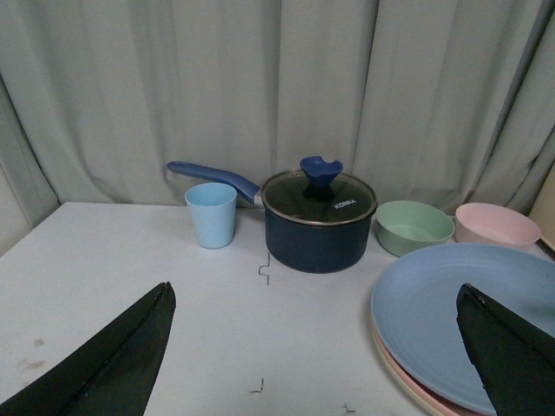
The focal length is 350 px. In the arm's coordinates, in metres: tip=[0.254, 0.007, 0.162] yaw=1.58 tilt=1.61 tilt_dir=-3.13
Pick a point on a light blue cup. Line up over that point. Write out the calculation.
Light blue cup: at (212, 212)
Going straight down, the gripper lands: below the image
Gap right in the image ≈ -0.093 m
Gap up in the image ≈ 0.361 m
Image right, in the arm's axes = (cos(yaw), sin(yaw)) = (cos(1.58), sin(1.58)) = (-0.009, 1.000)
Image up, in the arm's axes = (-sin(yaw), cos(yaw)) = (-1.000, -0.009)
Move = gap right × image right + gap up × image up = -0.093 × (-0.009, 1.000) + 0.361 × (-1.000, -0.009) = (-0.360, -0.096) m
Goal = tip + move = (0.254, 0.007) + (-0.360, -0.096) = (-0.106, -0.089) m
Length of the move = √((-0.360)² + (-0.096)²) = 0.373 m
Already lined up (within 0.02 m)? 0.373 ≥ 0.02, so no
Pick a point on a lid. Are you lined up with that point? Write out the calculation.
Lid: at (342, 203)
Going straight down, the gripper lands: below the image
Gap right in the image ≈ 0.088 m
Gap up in the image ≈ 0.352 m
Image right, in the arm's axes = (cos(yaw), sin(yaw)) = (cos(1.58), sin(1.58)) = (-0.009, 1.000)
Image up, in the arm's axes = (-sin(yaw), cos(yaw)) = (-1.000, -0.009)
Move = gap right × image right + gap up × image up = 0.088 × (-0.009, 1.000) + 0.352 × (-1.000, -0.009) = (-0.353, 0.085) m
Goal = tip + move = (0.254, 0.007) + (-0.353, 0.085) = (-0.099, 0.092) m
Length of the move = √((-0.353)² + 0.085²) = 0.363 m
Lined up (within 0.02 m)? 0.363 ≥ 0.02, so no
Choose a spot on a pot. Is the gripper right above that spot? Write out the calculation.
Pot: at (299, 233)
Going straight down, the gripper lands: below the image
Gap right in the image ≈ 0.029 m
Gap up in the image ≈ 0.317 m
Image right, in the arm's axes = (cos(yaw), sin(yaw)) = (cos(1.58), sin(1.58)) = (-0.009, 1.000)
Image up, in the arm's axes = (-sin(yaw), cos(yaw)) = (-1.000, -0.009)
Move = gap right × image right + gap up × image up = 0.029 × (-0.009, 1.000) + 0.317 × (-1.000, -0.009) = (-0.317, 0.026) m
Goal = tip + move = (0.254, 0.007) + (-0.317, 0.026) = (-0.063, 0.033) m
Length of the move = √((-0.317)² + 0.026²) = 0.318 m
Lined up (within 0.02 m)? 0.318 ≥ 0.02, so no
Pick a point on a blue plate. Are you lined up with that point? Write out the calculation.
Blue plate: at (414, 292)
Going straight down, the gripper lands: below the image
Gap right in the image ≈ 0.180 m
Gap up in the image ≈ 0.268 m
Image right, in the arm's axes = (cos(yaw), sin(yaw)) = (cos(1.58), sin(1.58)) = (-0.009, 1.000)
Image up, in the arm's axes = (-sin(yaw), cos(yaw)) = (-1.000, -0.009)
Move = gap right × image right + gap up × image up = 0.180 × (-0.009, 1.000) + 0.268 × (-1.000, -0.009) = (-0.270, 0.178) m
Goal = tip + move = (0.254, 0.007) + (-0.270, 0.178) = (-0.016, 0.185) m
Length of the move = √((-0.270)² + 0.178²) = 0.323 m
Lined up (within 0.02 m)? 0.323 ≥ 0.02, so no
